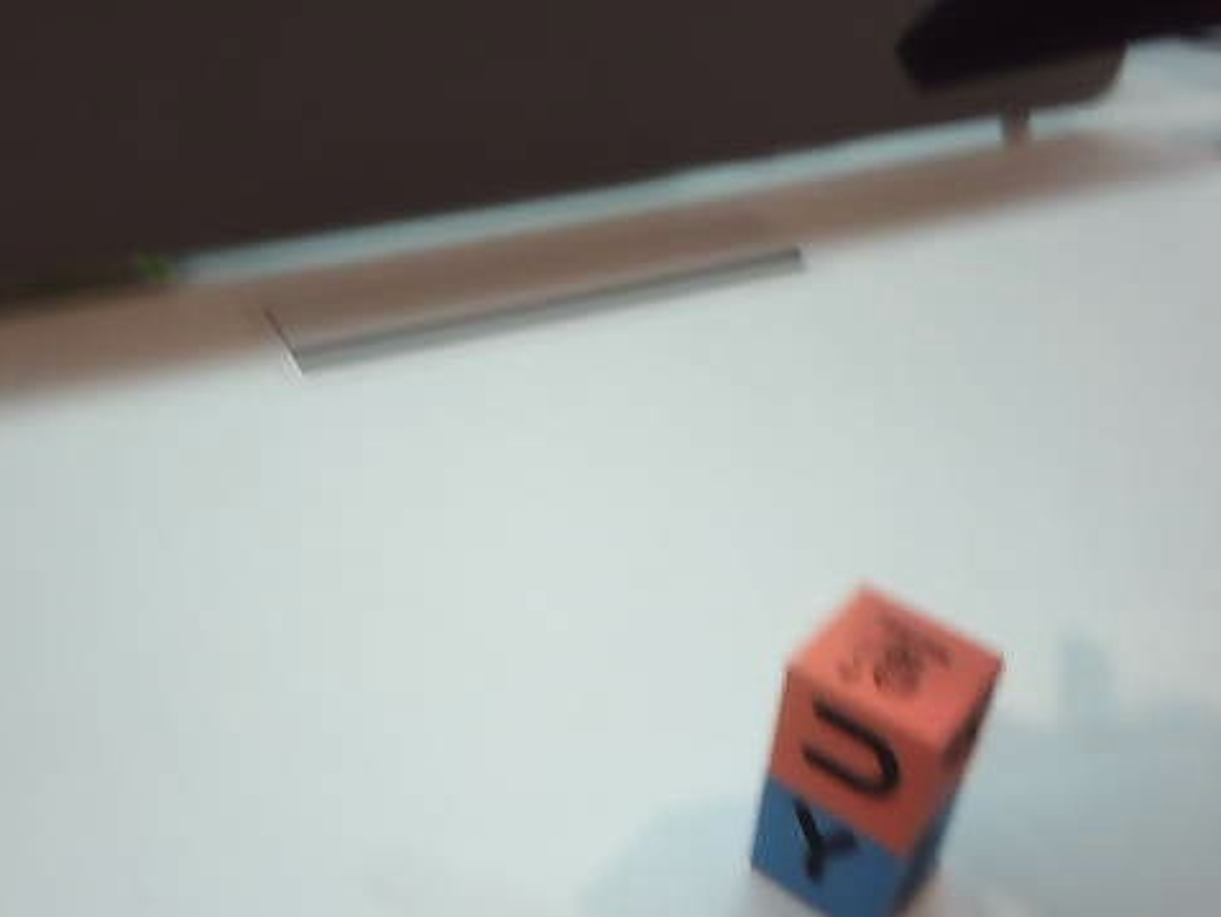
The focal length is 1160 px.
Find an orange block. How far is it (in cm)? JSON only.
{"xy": [890, 693], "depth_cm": 35.0}
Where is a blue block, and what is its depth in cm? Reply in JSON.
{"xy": [849, 874], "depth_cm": 38.6}
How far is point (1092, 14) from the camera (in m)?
0.21
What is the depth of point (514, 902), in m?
0.41
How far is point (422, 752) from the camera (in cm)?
46.1
